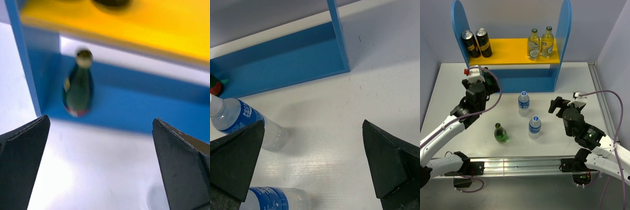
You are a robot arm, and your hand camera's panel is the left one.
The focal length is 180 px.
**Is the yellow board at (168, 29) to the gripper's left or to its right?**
right

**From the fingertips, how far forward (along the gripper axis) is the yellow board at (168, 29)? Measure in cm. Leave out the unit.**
14.4

